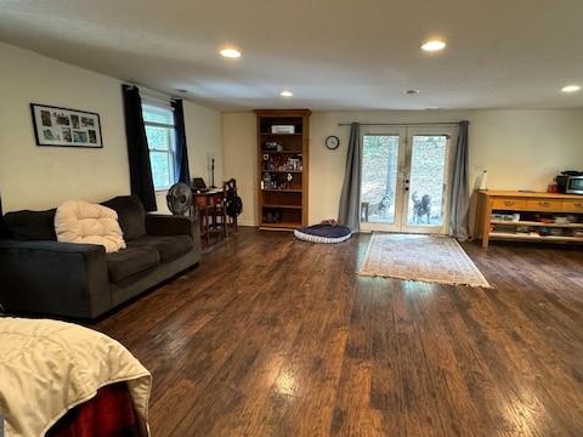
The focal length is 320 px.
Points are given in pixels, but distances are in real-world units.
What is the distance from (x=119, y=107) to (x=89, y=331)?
3354 millimetres

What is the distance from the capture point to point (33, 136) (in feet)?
9.96

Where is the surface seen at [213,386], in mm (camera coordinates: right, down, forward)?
(-433, 954, 1856)

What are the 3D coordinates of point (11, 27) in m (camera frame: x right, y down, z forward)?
(-1.95, -1.35, 2.44)

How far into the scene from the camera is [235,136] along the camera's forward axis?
621cm

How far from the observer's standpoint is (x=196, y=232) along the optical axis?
12.7 ft

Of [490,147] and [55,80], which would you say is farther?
[490,147]

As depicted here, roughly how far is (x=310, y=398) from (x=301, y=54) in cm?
249

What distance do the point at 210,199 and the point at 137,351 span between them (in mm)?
3149

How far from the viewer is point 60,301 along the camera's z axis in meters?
2.59

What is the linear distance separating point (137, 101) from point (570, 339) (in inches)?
192

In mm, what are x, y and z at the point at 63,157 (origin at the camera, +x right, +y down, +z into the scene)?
(-2183, -595, 3319)

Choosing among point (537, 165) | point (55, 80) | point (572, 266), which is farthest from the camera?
point (537, 165)

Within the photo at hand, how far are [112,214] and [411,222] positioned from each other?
15.2 feet

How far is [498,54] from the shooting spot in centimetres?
238

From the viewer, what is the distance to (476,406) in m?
1.61

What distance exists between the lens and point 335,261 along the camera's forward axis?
13.5 ft

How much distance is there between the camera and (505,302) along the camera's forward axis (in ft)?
9.17

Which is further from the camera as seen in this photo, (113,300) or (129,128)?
(129,128)

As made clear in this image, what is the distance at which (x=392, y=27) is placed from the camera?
2008mm

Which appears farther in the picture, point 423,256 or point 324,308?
point 423,256

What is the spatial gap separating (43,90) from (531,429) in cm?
436

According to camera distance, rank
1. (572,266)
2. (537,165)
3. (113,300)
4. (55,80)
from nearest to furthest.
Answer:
(113,300) → (55,80) → (572,266) → (537,165)
